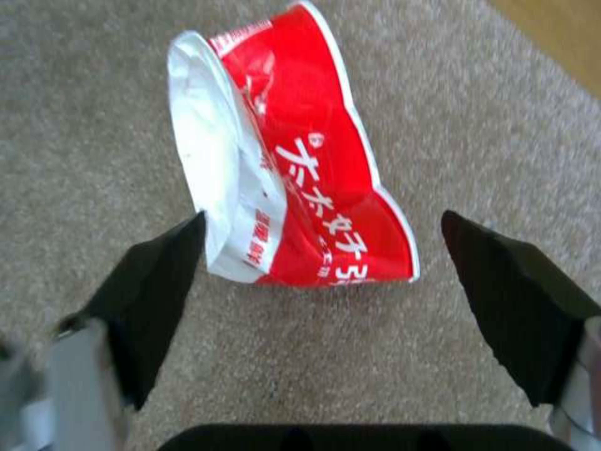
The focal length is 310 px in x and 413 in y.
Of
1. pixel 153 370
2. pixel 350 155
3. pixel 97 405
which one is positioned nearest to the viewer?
pixel 97 405

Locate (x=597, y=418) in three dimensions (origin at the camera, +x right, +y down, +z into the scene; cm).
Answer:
(6.6, 3.2, 6.7)

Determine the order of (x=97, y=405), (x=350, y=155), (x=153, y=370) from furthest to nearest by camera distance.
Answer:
(x=350, y=155) → (x=153, y=370) → (x=97, y=405)

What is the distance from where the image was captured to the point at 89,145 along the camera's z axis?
20.4cm

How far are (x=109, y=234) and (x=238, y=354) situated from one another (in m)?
0.101

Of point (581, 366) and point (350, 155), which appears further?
point (350, 155)

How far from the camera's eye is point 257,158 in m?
0.141

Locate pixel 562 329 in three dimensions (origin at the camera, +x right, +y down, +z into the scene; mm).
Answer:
(64, 19, 73)

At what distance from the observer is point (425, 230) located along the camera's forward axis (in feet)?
0.694

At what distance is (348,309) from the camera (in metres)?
0.197

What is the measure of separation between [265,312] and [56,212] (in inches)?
5.61

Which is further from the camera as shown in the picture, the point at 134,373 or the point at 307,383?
the point at 307,383

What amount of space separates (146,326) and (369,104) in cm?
19.3

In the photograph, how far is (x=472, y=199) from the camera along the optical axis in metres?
0.220

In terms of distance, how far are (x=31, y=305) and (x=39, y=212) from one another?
0.145 feet

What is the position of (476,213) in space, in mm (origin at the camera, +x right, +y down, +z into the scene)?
(128, -6, 218)

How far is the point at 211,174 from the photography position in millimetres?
167

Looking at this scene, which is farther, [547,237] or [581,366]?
[547,237]

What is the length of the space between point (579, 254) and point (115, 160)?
1.090ft

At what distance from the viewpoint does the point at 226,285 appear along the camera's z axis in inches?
7.58

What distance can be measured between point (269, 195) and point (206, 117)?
5.5 cm

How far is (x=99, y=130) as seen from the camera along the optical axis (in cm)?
20.6

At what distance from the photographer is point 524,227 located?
8.62 inches
